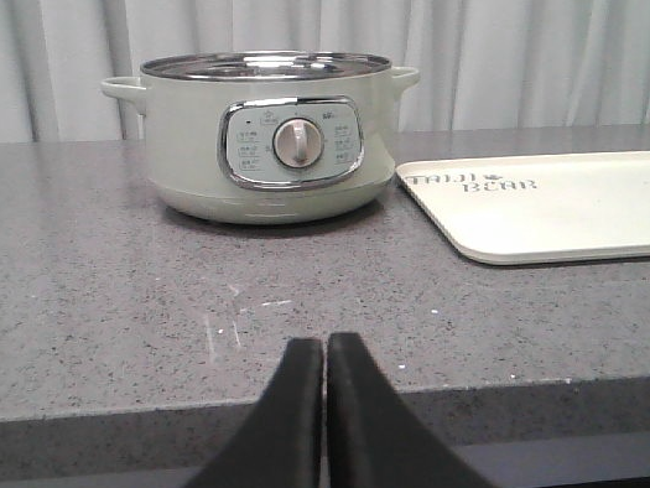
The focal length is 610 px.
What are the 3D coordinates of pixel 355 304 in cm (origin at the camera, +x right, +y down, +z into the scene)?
(2.1, 4.1, 41.8)

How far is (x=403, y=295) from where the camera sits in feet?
1.408

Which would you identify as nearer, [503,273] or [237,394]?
[237,394]

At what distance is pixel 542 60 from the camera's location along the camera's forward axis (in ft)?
3.051

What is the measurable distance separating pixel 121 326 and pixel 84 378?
0.182ft

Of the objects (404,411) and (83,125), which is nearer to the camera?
(404,411)

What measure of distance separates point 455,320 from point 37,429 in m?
0.247

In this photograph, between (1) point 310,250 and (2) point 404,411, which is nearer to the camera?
(2) point 404,411

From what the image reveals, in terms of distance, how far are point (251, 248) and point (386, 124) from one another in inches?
6.71

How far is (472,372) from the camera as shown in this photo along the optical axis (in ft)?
1.128

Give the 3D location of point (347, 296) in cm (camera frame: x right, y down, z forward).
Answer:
(1.6, 3.7, 42.8)

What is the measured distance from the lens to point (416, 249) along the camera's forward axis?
50.1 centimetres

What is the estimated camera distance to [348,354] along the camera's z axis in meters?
0.107

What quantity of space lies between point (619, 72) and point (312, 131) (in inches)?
26.95

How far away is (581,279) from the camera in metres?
0.449

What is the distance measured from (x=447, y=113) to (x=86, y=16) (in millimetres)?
539

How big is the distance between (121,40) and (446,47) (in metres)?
0.469

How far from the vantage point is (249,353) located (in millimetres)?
364

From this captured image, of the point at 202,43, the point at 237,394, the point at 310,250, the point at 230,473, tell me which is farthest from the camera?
the point at 202,43

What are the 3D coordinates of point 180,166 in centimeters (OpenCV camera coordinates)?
(-12.3, -6.6, 51.9)

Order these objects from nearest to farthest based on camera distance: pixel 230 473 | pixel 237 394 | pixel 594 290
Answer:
pixel 230 473 → pixel 237 394 → pixel 594 290

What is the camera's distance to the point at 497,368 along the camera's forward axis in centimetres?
34.7

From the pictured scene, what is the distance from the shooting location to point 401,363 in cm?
35.2
